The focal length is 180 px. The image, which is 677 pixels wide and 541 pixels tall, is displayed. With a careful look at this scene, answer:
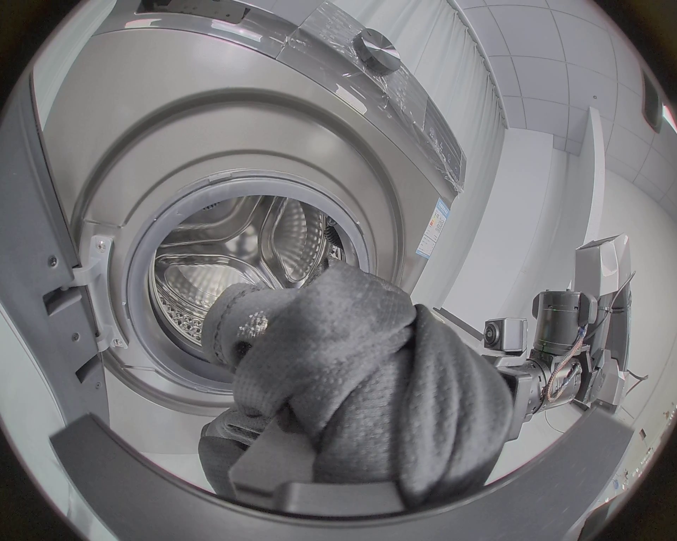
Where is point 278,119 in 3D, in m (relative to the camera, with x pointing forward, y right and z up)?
(0.131, -0.054, 0.136)

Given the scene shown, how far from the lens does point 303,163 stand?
16.4cm

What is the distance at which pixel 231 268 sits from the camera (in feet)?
1.46

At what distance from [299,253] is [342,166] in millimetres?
383

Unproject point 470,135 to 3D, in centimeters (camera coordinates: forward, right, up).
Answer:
(112.7, 114.1, 116.5)

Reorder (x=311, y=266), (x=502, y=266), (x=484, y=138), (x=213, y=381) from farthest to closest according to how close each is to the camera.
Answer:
(x=502, y=266)
(x=484, y=138)
(x=311, y=266)
(x=213, y=381)

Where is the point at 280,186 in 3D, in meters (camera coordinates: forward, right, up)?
(0.157, -0.054, 0.078)

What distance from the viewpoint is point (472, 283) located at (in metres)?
2.00

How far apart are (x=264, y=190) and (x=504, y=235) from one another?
266.9 centimetres

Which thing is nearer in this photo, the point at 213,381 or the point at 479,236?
the point at 213,381

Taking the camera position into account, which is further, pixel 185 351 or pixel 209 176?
pixel 185 351

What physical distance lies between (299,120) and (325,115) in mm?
26

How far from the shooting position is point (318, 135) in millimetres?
156

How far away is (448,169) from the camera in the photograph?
0.836 ft

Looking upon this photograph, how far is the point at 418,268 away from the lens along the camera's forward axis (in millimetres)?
346

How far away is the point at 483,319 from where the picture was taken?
1855 millimetres

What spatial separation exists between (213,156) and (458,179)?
37.7 centimetres

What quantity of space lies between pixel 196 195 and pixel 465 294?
262.1cm

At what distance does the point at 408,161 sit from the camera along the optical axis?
216 mm

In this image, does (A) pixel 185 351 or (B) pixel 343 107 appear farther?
(A) pixel 185 351

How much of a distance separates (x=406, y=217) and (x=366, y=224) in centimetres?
7.2

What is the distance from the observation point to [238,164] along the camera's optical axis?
0.13m

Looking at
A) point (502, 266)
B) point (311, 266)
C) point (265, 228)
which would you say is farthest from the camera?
point (502, 266)
